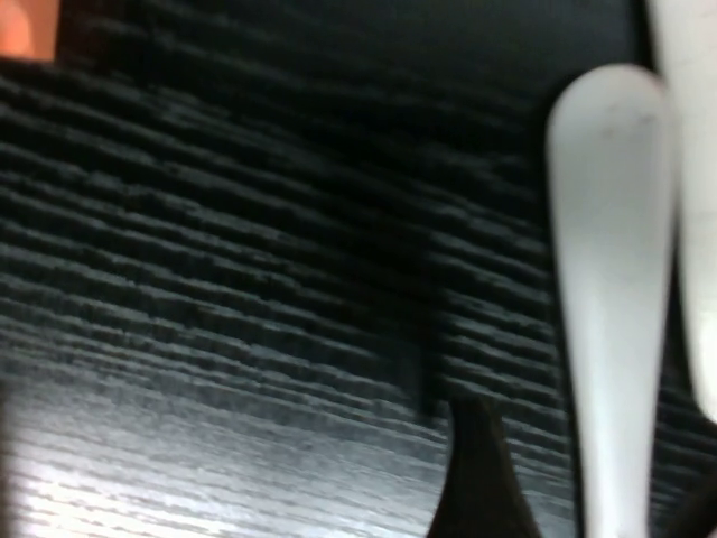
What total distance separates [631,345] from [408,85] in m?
0.070

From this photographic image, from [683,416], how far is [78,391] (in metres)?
0.125

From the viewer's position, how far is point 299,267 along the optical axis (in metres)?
0.125

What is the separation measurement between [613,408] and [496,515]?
0.245 feet

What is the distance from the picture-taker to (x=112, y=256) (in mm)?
119

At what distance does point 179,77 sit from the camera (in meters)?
0.114

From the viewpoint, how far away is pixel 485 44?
12.2 centimetres

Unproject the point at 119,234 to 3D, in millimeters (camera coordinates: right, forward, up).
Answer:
(-41, 118, 8)

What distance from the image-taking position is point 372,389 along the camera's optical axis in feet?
0.440

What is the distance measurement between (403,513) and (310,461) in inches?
0.94

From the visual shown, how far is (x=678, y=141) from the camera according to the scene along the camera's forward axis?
5.18 inches

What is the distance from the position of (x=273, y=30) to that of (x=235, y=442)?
0.249ft

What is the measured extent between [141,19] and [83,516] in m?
0.090

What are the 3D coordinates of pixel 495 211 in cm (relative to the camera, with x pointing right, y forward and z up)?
(2.7, 13.0, 1.3)

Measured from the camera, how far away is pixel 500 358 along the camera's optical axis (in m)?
0.138

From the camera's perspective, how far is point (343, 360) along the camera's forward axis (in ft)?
0.431

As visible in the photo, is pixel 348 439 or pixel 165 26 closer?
pixel 165 26

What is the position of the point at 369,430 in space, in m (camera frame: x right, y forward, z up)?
(0.003, 0.136, -0.031)

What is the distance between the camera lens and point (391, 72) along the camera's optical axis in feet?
0.395

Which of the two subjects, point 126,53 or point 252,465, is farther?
point 252,465
